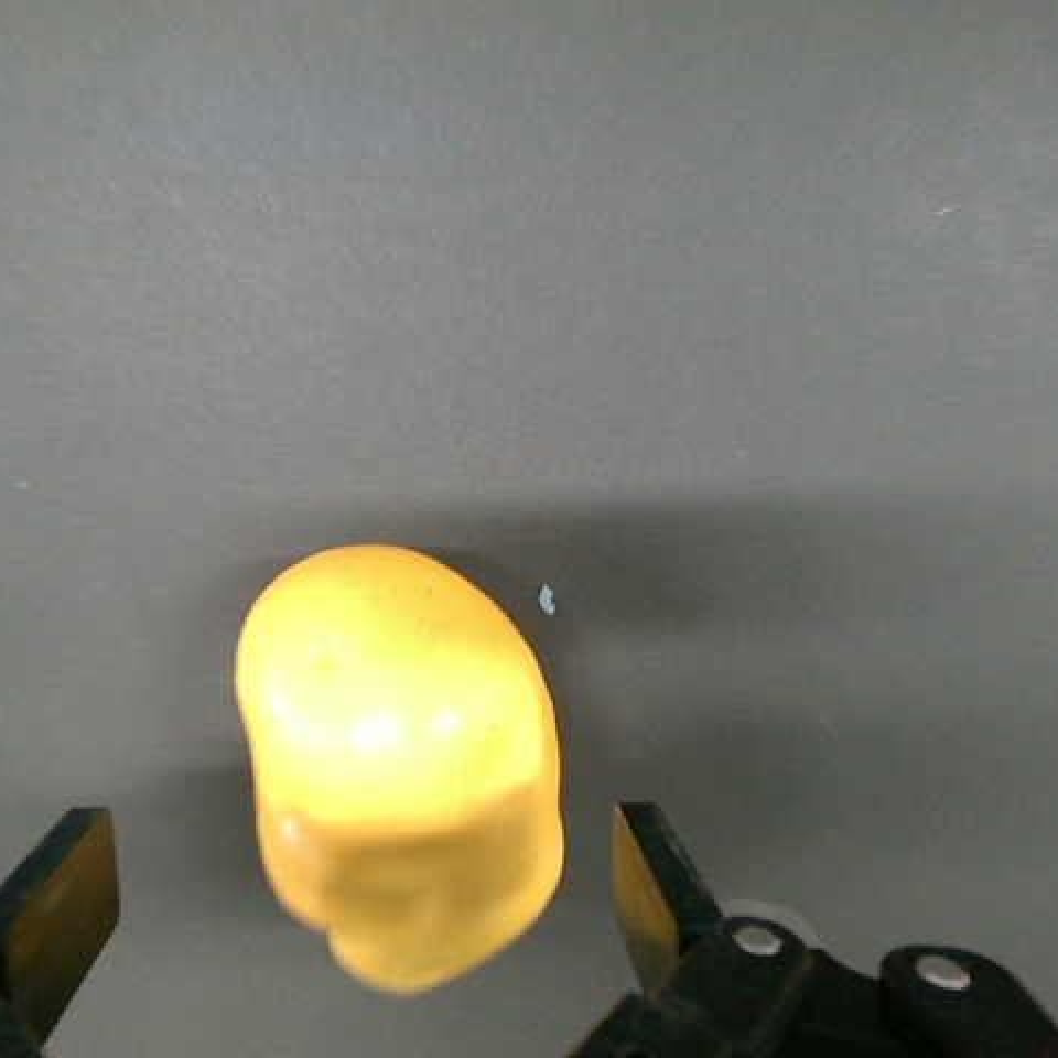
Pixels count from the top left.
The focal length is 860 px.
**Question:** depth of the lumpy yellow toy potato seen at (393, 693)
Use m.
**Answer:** 0.156 metres.

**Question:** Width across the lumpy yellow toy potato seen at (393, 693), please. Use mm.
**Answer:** 60 millimetres.

